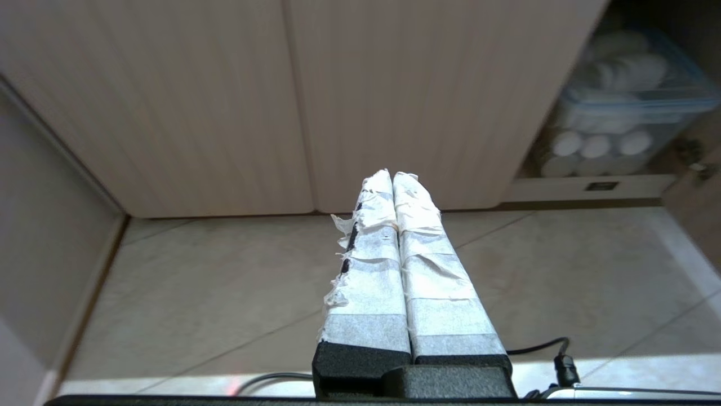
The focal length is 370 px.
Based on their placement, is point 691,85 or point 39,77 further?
point 691,85

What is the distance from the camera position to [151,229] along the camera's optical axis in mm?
871

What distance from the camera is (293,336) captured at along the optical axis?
724mm

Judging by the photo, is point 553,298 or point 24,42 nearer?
point 24,42

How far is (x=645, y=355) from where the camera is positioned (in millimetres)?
710

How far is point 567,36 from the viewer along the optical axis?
0.51 meters

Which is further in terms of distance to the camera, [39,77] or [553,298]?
[553,298]

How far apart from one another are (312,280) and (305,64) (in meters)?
0.46

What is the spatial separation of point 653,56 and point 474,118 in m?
0.51

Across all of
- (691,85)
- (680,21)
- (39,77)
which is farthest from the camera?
(680,21)

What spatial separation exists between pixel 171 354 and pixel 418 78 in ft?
2.21

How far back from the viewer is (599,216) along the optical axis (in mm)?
903

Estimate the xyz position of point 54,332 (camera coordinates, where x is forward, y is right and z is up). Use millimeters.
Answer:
(672, -565, -231)

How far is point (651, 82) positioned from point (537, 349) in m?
0.63

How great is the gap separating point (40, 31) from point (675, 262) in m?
1.24

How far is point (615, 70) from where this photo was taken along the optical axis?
760mm

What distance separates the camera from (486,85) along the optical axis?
0.57 metres

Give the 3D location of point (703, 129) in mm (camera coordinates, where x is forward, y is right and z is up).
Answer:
(761, 716, 164)

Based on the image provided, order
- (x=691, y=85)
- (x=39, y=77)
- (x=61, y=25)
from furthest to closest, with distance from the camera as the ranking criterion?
1. (x=691, y=85)
2. (x=39, y=77)
3. (x=61, y=25)

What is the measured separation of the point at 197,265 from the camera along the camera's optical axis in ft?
2.68

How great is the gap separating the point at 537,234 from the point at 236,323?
2.317 ft

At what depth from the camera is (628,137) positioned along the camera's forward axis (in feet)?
2.51

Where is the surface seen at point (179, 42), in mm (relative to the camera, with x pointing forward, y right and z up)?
(493, -245, 223)
